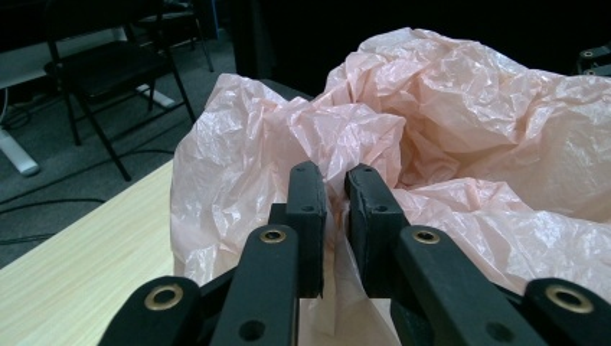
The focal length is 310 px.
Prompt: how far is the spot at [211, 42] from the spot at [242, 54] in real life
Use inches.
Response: about 42.4 in

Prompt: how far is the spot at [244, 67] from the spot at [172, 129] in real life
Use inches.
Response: about 20.5 in

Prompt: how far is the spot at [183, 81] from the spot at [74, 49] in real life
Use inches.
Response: about 28.5 in

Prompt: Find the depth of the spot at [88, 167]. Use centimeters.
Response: about 147.1 cm

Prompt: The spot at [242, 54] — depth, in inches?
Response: about 65.2 in

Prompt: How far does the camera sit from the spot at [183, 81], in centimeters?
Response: about 210.6 cm

